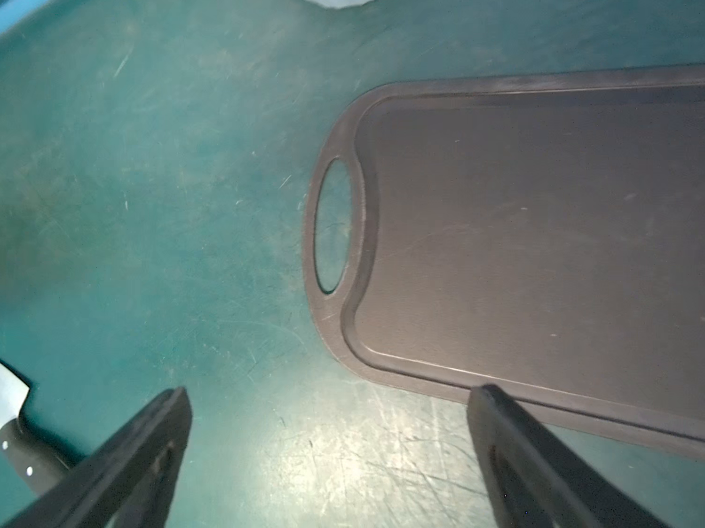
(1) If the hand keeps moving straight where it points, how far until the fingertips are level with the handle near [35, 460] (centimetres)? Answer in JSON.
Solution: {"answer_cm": 12.3}
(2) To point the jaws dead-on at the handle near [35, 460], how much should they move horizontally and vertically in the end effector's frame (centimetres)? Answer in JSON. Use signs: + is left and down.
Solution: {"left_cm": 28.4, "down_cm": 23.1}
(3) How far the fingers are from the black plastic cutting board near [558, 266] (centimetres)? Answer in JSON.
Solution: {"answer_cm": 18.4}
